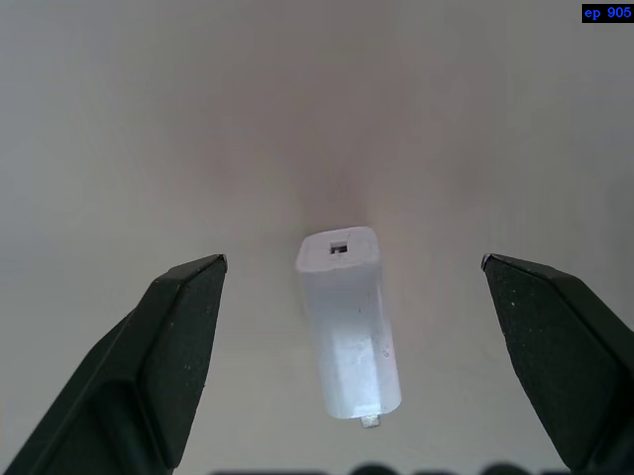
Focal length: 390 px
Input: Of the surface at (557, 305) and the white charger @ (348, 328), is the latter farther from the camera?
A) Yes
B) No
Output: A) Yes
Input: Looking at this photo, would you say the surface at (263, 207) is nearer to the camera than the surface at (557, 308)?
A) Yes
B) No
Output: B) No
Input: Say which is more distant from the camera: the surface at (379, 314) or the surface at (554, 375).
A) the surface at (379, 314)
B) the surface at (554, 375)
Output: A) the surface at (379, 314)
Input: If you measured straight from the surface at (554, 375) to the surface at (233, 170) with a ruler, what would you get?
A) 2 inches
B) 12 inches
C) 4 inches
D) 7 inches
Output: C) 4 inches
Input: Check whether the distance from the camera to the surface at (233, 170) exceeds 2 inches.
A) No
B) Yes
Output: B) Yes
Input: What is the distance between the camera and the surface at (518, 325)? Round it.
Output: 3 inches
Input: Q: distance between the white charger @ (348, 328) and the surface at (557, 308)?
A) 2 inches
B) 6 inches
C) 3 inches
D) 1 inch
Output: A) 2 inches
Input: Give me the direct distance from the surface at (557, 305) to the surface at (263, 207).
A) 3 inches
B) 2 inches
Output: A) 3 inches
